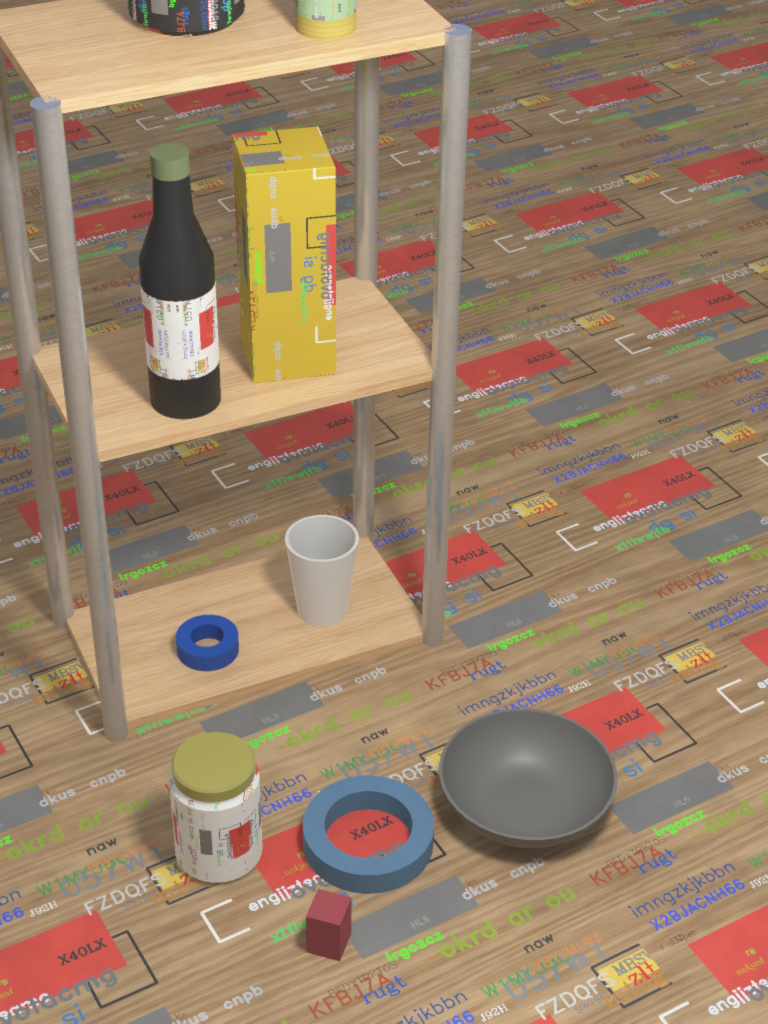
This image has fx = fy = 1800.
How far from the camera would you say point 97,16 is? Around 1.39 m.
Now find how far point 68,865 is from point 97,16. Around 0.70 m.
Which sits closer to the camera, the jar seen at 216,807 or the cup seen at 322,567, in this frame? The jar.
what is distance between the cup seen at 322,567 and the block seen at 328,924 Around 0.38 m.
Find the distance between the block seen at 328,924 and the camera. Around 1.44 m.
